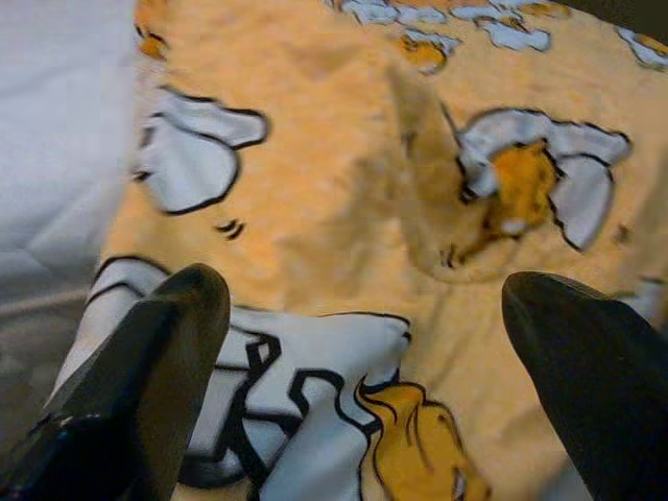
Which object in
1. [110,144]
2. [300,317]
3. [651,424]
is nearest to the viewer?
[651,424]

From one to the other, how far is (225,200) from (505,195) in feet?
0.95

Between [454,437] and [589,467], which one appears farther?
[454,437]

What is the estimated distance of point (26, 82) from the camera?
0.47m

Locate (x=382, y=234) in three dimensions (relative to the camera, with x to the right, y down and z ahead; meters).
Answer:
(0.034, -0.009, 0.301)

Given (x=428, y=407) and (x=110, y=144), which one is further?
(x=110, y=144)

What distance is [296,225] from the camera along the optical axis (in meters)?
0.27

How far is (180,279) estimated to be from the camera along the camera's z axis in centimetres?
9.0

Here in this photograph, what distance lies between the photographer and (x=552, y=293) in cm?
8.6

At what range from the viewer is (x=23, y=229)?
0.36 m

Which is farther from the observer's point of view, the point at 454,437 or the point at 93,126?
the point at 93,126

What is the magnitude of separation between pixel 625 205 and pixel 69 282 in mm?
596

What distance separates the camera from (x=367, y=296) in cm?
27.8

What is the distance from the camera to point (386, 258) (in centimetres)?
29.6

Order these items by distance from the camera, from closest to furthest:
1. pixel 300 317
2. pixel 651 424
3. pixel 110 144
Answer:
1. pixel 651 424
2. pixel 300 317
3. pixel 110 144

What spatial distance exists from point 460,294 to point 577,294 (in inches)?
12.19

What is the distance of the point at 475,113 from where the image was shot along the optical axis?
0.46 meters

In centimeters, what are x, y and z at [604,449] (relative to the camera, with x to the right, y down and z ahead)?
(4.7, 3.5, 7.3)

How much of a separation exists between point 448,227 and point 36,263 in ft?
1.22

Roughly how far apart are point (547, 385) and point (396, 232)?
223 millimetres

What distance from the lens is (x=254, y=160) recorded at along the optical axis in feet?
1.00

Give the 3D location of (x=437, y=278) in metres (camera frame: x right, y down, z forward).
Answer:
(0.095, 0.029, 0.389)

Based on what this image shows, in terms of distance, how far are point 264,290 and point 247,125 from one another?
0.14 meters
